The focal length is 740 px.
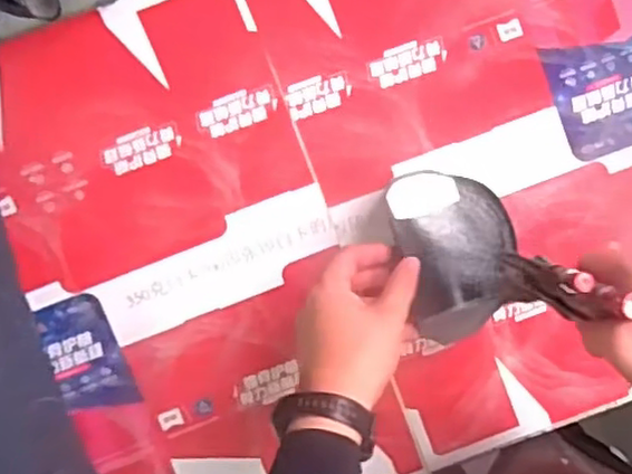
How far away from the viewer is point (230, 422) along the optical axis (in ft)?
2.167

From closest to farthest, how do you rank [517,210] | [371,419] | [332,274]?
1. [371,419]
2. [332,274]
3. [517,210]

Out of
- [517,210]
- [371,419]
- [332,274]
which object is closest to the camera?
[371,419]

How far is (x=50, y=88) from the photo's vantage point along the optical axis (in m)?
0.663

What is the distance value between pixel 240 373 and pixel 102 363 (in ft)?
0.380

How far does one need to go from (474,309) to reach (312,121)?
0.208m

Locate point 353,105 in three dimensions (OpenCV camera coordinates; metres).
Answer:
(0.033, -0.110, 0.630)

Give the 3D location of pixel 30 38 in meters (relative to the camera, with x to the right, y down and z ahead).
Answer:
(-0.230, -0.163, 0.667)

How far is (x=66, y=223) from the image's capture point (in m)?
0.661

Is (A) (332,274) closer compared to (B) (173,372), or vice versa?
(A) (332,274)

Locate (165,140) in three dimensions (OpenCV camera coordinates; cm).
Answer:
(-12.1, -8.0, 65.2)

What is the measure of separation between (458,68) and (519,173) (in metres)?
0.103

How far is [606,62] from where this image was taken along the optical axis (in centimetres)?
60.3

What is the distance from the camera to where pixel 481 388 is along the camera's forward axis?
0.627m

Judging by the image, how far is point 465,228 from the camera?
0.611 metres

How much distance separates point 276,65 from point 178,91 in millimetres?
84

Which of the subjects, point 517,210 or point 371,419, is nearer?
point 371,419

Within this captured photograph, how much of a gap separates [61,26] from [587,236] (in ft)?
1.555

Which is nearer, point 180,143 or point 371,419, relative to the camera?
point 371,419

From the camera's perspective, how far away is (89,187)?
2.161ft

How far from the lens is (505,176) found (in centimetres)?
61.7

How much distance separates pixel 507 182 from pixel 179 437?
0.359m

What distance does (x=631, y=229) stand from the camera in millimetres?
606
